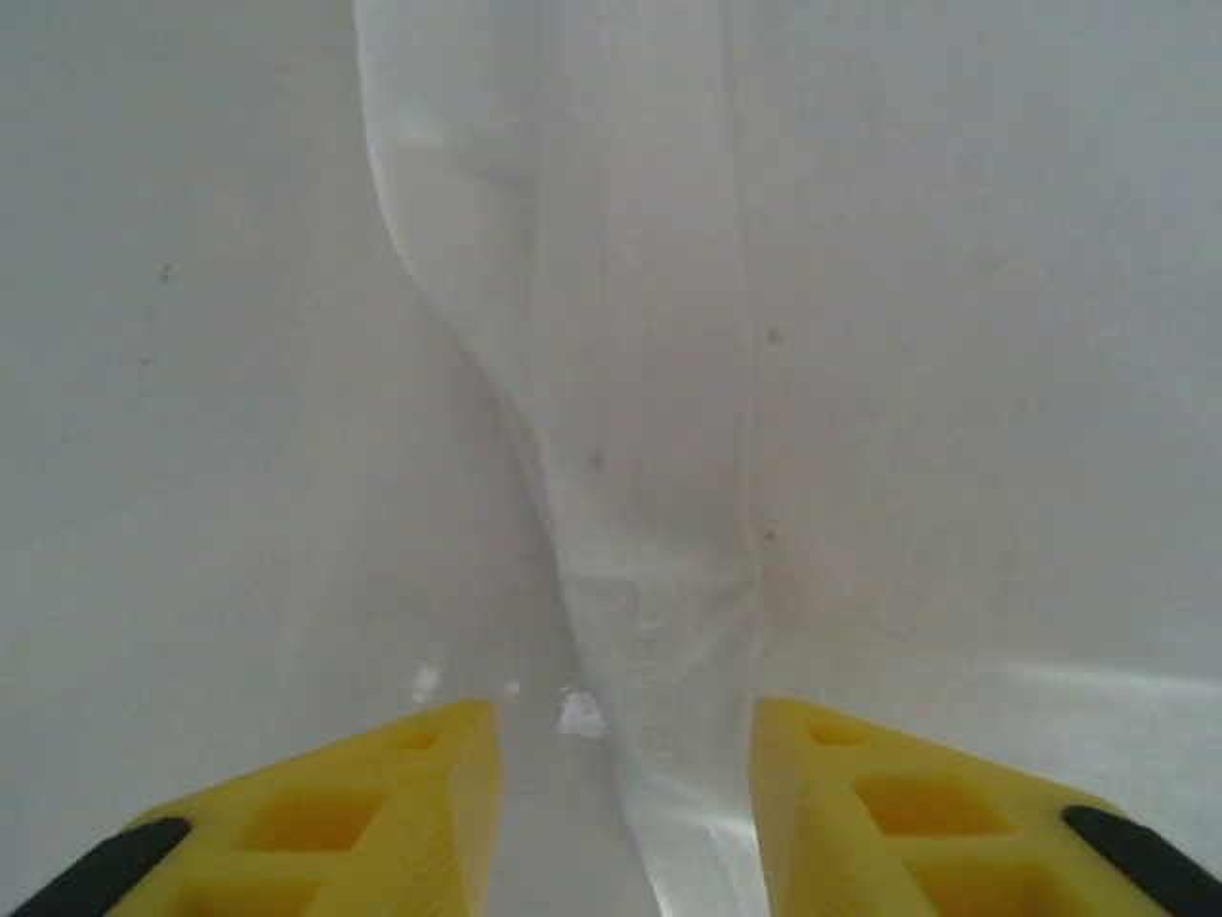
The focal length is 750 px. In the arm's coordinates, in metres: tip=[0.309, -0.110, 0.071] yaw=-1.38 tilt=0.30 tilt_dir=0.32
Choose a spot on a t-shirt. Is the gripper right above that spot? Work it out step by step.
T-shirt: pixel (650, 537)
Where the gripper would land: (634, 597)
Offset right in the image ≈ 0.003 m
Offset up in the image ≈ 0.012 m
Image right, in the arm's axes = (cos(yaw), sin(yaw)) = (cos(-1.38), sin(-1.38)) = (0.190, -0.982)
Image up, in the arm's axes = (-sin(yaw), cos(yaw)) = (0.982, 0.190)
Move = offset right · image right + offset up · image up = 0.003 · (0.190, -0.982) + 0.012 · (0.982, 0.190) = (0.012, -0.001) m
Target = tip + move = (0.309, -0.110) + (0.012, -0.001) = (0.321, -0.111) m
Length of the move = √(0.012² + (-0.001)²) = 0.012 m
Lined up (within 0.02 m)? 0.012 < 0.02, so yes
